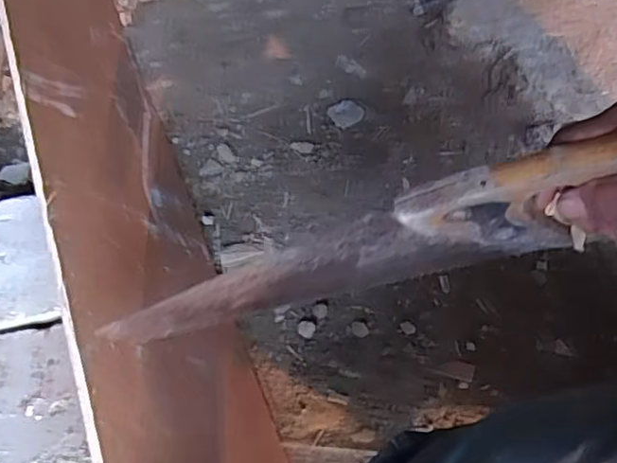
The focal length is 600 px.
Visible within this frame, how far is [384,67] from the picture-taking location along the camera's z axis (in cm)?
100.9

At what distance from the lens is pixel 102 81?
1.012 metres

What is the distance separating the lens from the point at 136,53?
46.57 inches

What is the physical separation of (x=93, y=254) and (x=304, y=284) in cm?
30.1

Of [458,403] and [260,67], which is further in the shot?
[260,67]

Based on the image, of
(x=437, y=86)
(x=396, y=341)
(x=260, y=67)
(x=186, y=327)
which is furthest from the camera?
(x=260, y=67)

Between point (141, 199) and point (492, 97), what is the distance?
1.764 ft

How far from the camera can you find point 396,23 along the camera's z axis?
3.558 feet

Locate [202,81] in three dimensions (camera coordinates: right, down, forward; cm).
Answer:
(-18.3, -26.5, 110.3)

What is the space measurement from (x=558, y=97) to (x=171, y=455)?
0.692 metres

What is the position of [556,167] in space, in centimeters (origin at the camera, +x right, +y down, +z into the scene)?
(15.0, -3.9, 34.4)

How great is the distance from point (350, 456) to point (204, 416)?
183 mm

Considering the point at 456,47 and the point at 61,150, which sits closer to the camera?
the point at 61,150

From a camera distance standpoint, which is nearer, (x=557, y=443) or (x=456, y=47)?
(x=557, y=443)

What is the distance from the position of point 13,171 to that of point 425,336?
2.480 feet

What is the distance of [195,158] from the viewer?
103.1cm

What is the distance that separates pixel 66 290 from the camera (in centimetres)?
63.5

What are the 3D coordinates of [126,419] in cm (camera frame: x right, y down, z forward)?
(-16.4, 17.3, 57.8)

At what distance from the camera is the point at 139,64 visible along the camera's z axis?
3.812 ft

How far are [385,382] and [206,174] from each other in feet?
1.514

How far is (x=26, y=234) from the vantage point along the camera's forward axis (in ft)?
2.874

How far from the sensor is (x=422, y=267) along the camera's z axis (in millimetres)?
480

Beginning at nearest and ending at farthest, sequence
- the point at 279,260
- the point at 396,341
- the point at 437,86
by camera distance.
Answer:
the point at 279,260, the point at 396,341, the point at 437,86
